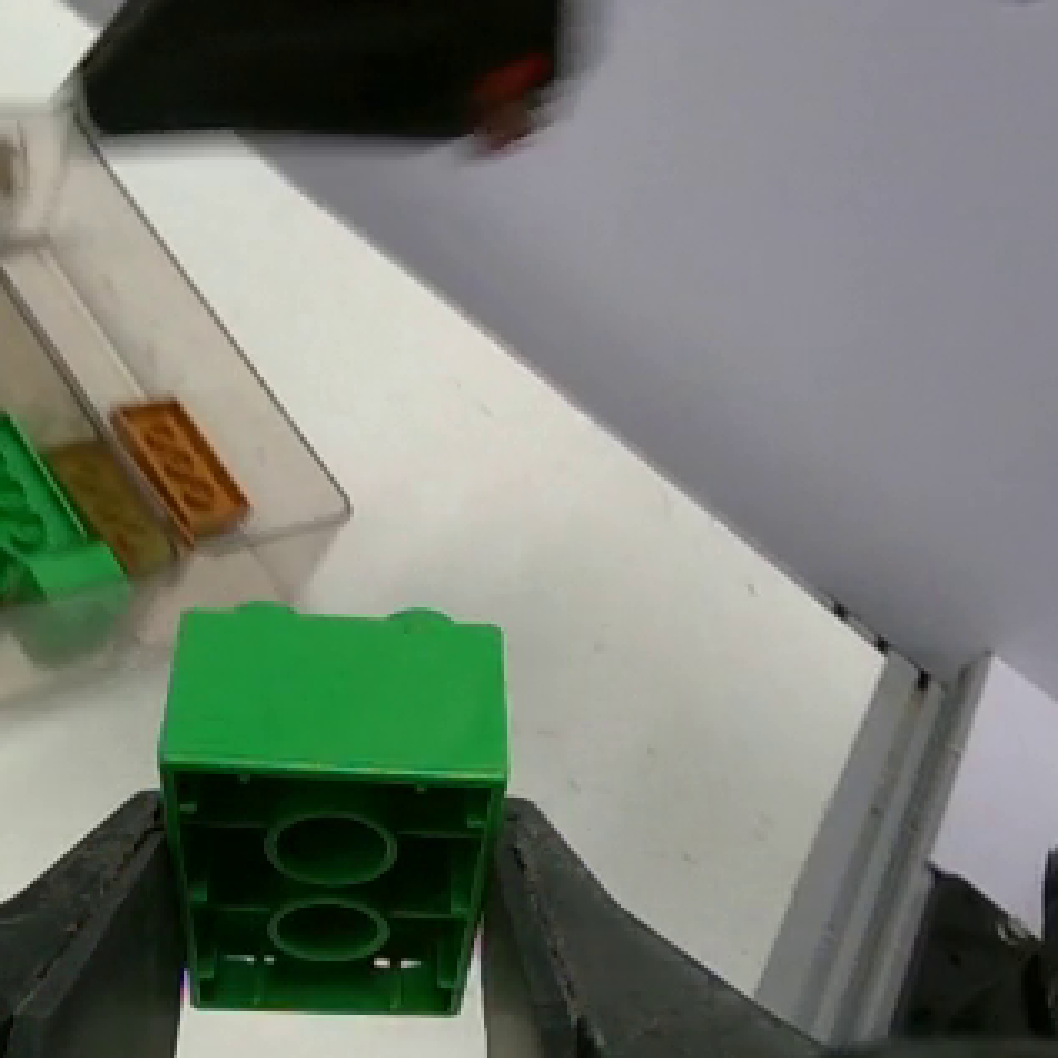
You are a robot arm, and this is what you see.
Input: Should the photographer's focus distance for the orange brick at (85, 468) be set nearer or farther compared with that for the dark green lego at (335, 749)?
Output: farther
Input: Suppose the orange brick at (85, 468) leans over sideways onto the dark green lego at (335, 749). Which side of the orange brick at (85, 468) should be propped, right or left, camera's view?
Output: right
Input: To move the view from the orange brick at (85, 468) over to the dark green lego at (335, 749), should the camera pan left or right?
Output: right
